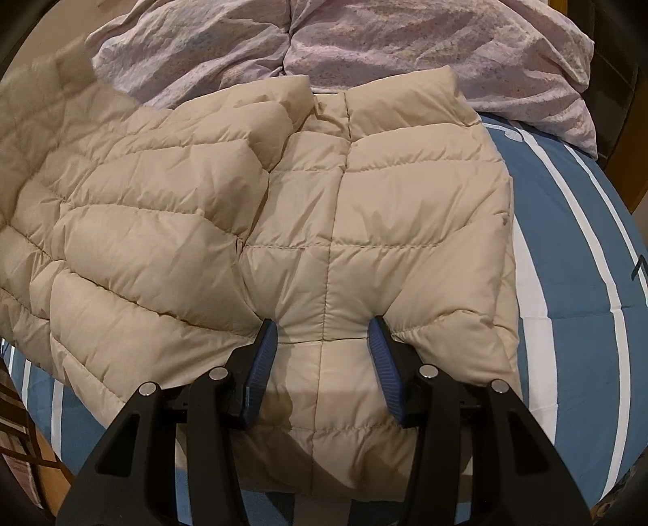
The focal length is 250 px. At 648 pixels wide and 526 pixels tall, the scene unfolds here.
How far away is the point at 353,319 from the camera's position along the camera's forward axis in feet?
0.38

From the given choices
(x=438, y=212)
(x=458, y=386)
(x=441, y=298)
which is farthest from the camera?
(x=438, y=212)

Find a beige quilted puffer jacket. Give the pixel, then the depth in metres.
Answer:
(332, 227), 0.122 metres

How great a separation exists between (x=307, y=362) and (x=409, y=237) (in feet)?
0.24

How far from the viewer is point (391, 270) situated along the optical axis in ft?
0.36

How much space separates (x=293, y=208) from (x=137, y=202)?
9.7 cm

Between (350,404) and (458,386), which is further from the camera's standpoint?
(350,404)

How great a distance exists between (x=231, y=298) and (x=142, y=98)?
48.4 centimetres

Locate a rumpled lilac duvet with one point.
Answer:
(405,45)

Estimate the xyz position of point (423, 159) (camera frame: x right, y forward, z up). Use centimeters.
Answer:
(5.8, 12.7, 6.0)

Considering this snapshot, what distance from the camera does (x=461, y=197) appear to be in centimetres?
10.8

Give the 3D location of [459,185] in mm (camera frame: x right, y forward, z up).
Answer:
(71, 111, 40)

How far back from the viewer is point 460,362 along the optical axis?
2.93 inches

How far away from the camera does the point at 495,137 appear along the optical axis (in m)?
0.23

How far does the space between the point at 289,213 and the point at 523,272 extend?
0.17 meters

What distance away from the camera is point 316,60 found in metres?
0.27

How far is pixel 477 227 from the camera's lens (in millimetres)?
96

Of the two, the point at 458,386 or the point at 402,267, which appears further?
the point at 402,267

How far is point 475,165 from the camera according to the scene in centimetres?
11.3
